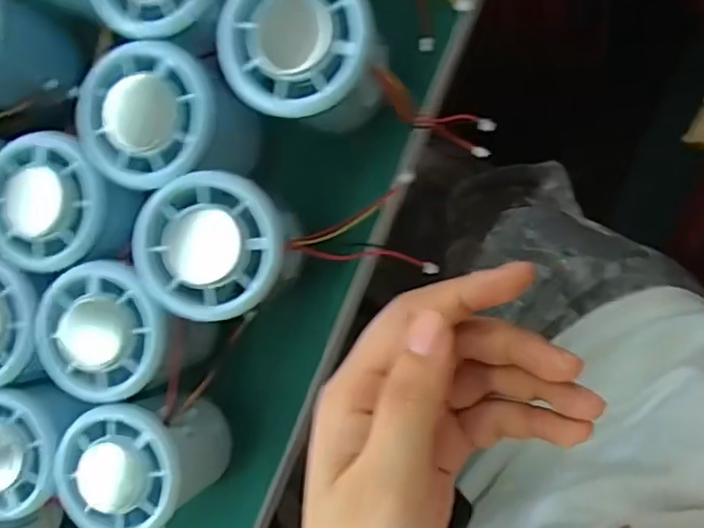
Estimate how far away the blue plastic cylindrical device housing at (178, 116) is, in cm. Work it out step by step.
Opposite edges: (74, 120), (260, 120)
Physical size: about 8.0 cm
Size in the image = 260 - 74 = 186 px
Focal length: about 620 px
Depth = focal length * physical size / size in the image = 620 * 8.0 / 186 = 26.7 cm
